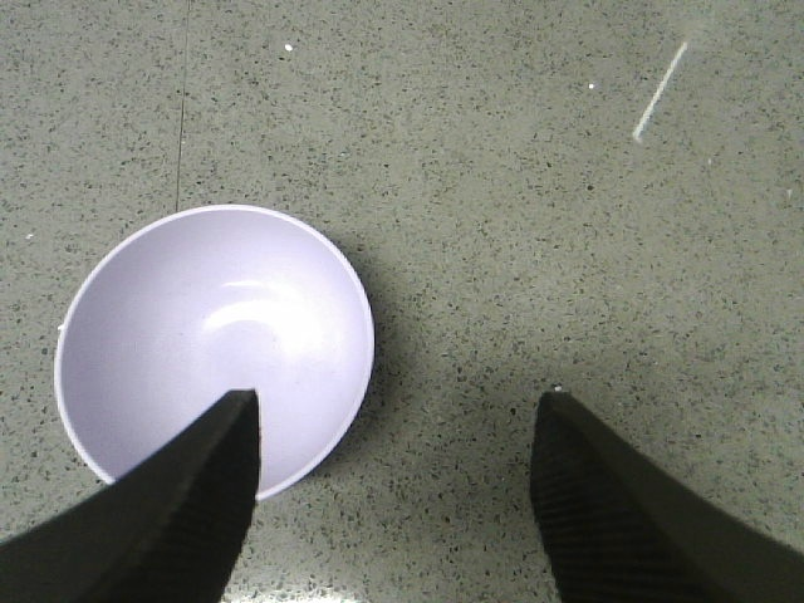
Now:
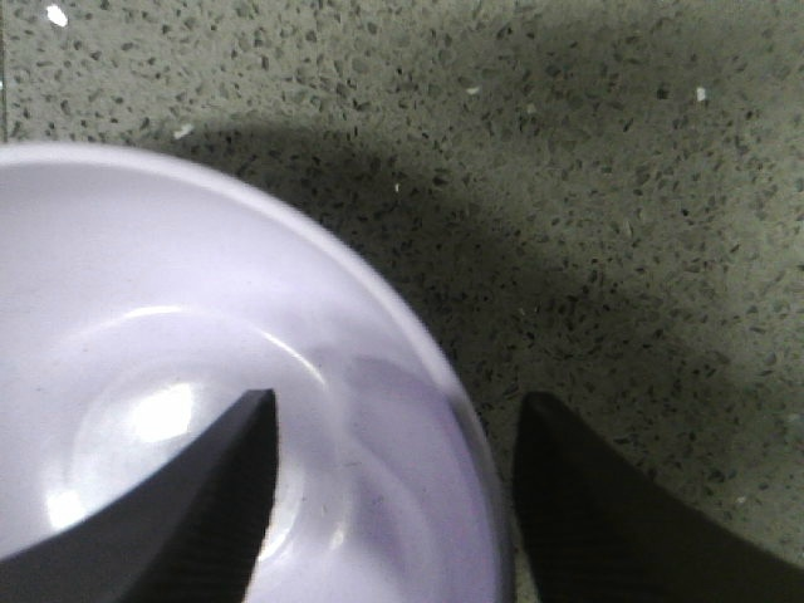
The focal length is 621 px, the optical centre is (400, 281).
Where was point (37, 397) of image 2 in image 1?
[183, 332]
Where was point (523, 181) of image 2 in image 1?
[392, 247]
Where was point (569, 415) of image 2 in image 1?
on the gripper
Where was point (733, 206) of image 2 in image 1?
[480, 253]
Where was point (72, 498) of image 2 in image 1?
[191, 381]
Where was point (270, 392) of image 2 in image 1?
on the gripper
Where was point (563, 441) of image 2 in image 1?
on the gripper
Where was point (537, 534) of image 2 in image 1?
on the gripper
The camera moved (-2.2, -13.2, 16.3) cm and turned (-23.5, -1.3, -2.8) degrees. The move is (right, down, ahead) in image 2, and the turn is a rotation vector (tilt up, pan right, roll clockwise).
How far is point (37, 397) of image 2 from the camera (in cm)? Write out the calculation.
Match in image 1: (183, 332)
Lens distortion: small
Without the rotation = (183, 332) rotated by (23.5, 1.3, 2.8) degrees = (191, 59)
Parallax in y = 59 - 397 = -338 px
Pixels from centre = 59 - 281 = -222 px
Depth = (focal length * move down - pixels from centre * move ahead) / parallax = (621 * (-13.2) - (-222) * 16.3) / (-338) = (-8197.2 - (-3618.6)) / (-338) = -4578.6 / (-338) = 13.5 cm
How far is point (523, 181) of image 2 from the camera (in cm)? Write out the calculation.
Match in image 1: (392, 247)
Lens distortion: small
Without the rotation = (392, 247) rotated by (23.5, 1.3, 2.8) degrees = (415, -30)
Parallax in y = -30 - 181 = -211 px
Pixels from centre = -30 - 281 = -311 px
Depth = (focal length * move down - pixels from centre * move ahead) / parallax = (621 * (-13.2) - (-311) * 16.3) / (-211) = (-8197.2 - (-5069.3)) / (-211) = -3127.9 / (-211) = 14.8 cm
